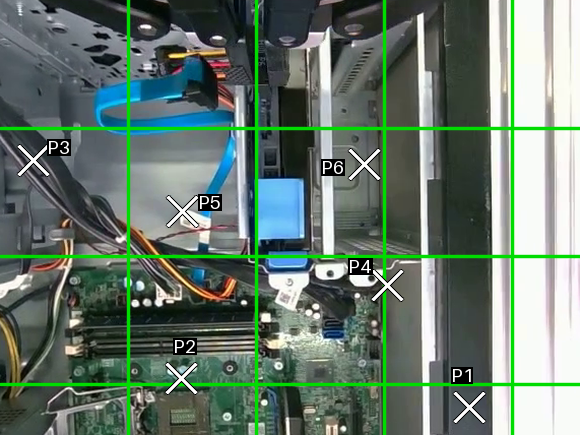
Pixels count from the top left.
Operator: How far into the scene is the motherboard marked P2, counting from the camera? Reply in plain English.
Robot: The camera is separated from the motherboard marked P2 by 315mm.
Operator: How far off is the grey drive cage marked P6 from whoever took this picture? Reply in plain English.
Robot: In this image, the depth of the grey drive cage marked P6 is roughly 332mm.
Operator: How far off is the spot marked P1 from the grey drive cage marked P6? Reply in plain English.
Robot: The distance of the grey drive cage marked P6 from the spot marked P1 is about 208mm.
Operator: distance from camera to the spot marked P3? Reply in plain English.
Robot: Relative to the camera, the spot marked P3 sits at a depth of 213mm.
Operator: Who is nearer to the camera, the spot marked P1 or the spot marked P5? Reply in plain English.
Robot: Checking the spot marked P1 against the spot marked P5, the one with less depth is the spot marked P1.
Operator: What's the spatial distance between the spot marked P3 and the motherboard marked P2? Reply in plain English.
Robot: The real-world distance between the spot marked P3 and the motherboard marked P2 is approximately 196mm.
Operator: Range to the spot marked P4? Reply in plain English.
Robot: The range from the camera to the spot marked P4 is 293mm.
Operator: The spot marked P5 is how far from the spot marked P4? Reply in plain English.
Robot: The vector from the spot marked P4 to the spot marked P5 has a length of 155mm.
